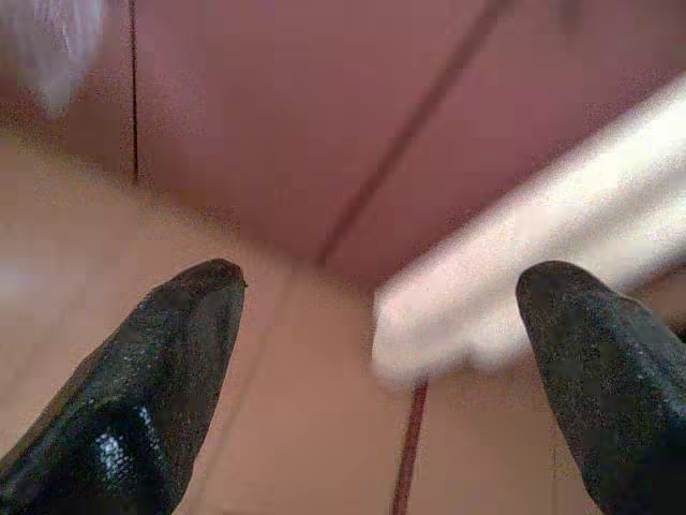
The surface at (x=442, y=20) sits 39.4 cm from the camera.
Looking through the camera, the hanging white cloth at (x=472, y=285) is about 53.5 cm away.
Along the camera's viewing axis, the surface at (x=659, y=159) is 34.8 cm out.
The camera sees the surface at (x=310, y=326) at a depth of 82.9 cm.
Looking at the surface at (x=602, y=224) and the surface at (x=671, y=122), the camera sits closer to the surface at (x=671, y=122).
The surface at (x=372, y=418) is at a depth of 80.5 cm.
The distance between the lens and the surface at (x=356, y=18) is 41.4 cm.
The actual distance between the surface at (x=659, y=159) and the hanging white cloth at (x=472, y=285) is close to 24.2 cm.
